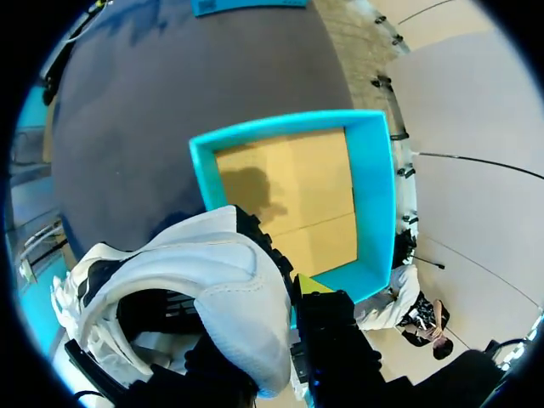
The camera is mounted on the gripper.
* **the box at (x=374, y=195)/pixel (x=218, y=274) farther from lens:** the box at (x=374, y=195)
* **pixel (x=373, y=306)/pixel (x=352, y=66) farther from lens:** pixel (x=373, y=306)
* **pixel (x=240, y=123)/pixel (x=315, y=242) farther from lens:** pixel (x=315, y=242)
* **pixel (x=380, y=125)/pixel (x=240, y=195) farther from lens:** pixel (x=240, y=195)
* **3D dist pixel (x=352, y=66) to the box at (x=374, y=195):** 140cm
